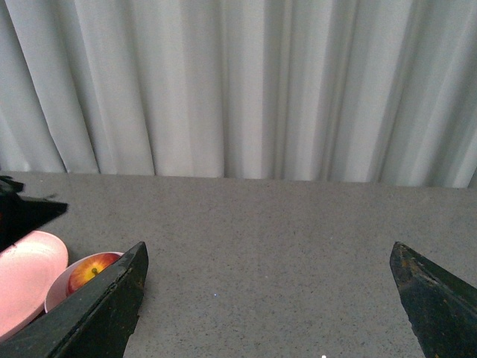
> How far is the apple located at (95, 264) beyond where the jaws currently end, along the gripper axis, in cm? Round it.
approximately 21 cm
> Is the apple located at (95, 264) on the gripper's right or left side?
left
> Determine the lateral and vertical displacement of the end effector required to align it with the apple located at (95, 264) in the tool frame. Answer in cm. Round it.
left by 20 cm, then down by 22 cm
